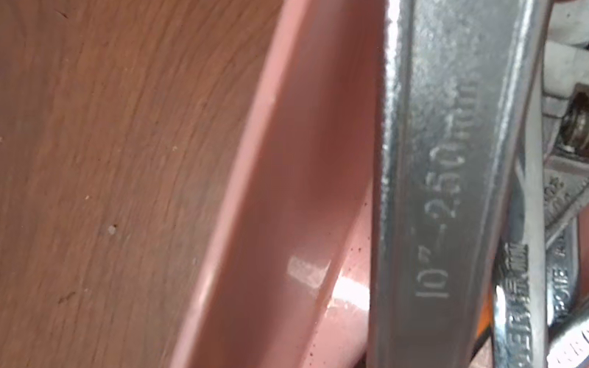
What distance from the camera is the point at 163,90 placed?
0.175m

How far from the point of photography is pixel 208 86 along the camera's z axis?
0.169m

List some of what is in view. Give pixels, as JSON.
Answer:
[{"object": "long silver adjustable wrench", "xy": [456, 111]}]

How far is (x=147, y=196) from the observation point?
18.4 cm

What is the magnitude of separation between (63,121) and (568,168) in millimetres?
163

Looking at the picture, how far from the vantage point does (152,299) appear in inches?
7.50

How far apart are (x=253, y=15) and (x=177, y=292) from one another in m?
0.091

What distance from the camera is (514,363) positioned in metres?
0.110

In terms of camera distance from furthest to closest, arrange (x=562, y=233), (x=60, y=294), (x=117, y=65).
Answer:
(x=60, y=294)
(x=117, y=65)
(x=562, y=233)

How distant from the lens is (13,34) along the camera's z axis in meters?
0.189

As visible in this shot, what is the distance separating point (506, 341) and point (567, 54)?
0.228ft

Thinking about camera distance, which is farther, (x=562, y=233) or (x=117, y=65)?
(x=117, y=65)

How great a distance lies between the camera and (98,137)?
0.609ft

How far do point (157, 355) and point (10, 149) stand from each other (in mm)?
82

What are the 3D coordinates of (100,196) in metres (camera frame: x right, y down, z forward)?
(-0.062, 0.003, 0.190)

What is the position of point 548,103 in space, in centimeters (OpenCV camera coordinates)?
(6.7, -2.0, 11.9)

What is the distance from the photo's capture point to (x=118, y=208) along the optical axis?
0.188m

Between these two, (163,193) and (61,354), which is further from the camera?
(61,354)
